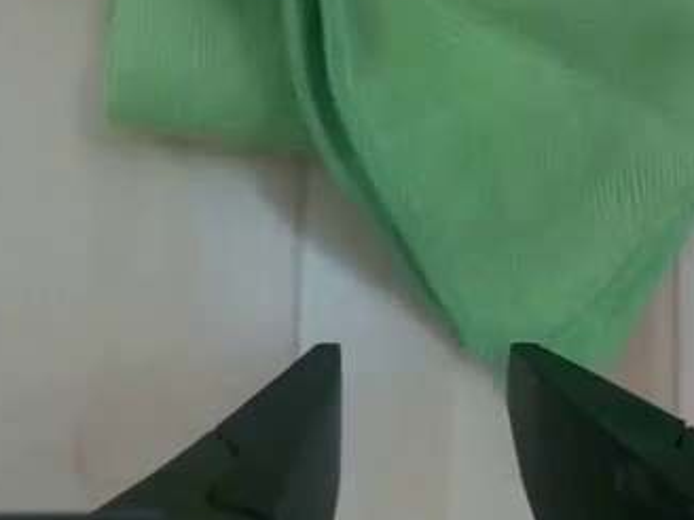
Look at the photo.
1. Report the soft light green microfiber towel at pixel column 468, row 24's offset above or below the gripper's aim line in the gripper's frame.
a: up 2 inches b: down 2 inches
a
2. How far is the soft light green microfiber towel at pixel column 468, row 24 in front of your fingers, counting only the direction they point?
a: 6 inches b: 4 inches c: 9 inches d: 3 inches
b
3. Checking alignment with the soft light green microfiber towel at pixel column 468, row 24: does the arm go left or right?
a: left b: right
b
